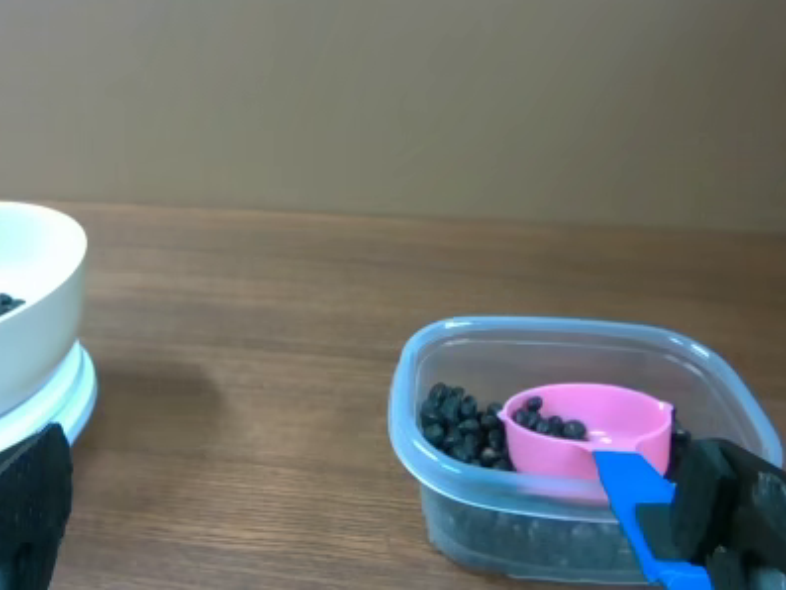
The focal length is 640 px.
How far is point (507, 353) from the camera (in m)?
0.336
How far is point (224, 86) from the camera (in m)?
0.599
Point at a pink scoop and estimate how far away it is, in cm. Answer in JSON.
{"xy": [624, 418], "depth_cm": 31.2}
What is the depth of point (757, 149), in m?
0.590
